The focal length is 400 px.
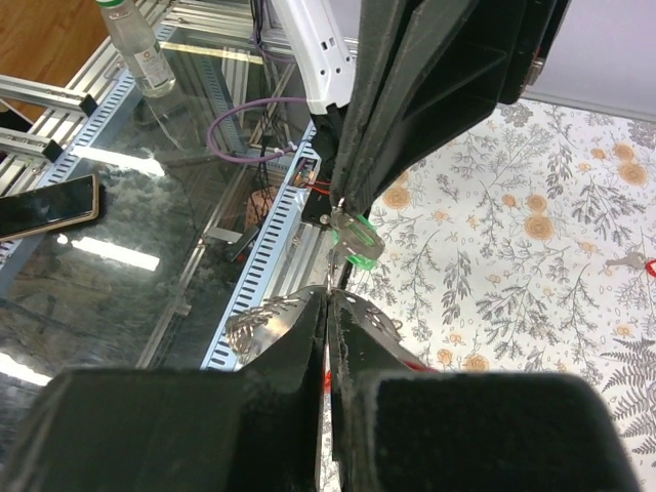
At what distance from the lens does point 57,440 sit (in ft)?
0.101

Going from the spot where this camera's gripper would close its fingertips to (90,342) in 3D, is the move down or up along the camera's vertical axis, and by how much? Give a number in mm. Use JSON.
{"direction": "down", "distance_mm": 100}

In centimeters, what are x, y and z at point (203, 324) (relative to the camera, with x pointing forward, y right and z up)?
(51.5, -16.5, -9.5)

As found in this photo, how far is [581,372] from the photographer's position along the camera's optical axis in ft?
1.540

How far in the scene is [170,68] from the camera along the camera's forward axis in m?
0.736

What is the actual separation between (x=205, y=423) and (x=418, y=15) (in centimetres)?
12.4

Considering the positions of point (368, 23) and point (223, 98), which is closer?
point (368, 23)

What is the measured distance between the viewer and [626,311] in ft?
1.638

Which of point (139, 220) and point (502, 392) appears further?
point (139, 220)

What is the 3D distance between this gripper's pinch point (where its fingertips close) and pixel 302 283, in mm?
388

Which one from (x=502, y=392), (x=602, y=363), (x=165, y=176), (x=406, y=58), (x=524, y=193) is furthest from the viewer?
(x=165, y=176)

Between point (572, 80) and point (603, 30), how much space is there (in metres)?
0.089

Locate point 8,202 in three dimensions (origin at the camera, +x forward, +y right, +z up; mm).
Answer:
(600, -488, 73)

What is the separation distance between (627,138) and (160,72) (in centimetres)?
75.9

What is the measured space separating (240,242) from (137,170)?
0.728ft

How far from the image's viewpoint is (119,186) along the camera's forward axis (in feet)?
2.029

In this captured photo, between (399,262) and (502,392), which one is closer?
(502,392)

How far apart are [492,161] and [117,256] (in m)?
0.569

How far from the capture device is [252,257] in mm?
554

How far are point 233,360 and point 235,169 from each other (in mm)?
293

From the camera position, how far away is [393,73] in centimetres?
12.4

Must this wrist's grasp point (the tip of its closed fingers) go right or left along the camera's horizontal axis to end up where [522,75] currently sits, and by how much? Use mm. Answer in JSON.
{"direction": "right", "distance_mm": 74}

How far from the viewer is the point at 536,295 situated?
0.514m

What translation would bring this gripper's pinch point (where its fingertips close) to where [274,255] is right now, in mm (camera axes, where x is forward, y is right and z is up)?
(404, -78, 12)

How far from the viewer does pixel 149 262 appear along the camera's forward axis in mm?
557

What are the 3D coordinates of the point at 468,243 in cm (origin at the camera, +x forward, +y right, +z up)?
(55.1, 18.9, 1.0)

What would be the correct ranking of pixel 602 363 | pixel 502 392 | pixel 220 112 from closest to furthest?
pixel 502 392, pixel 602 363, pixel 220 112
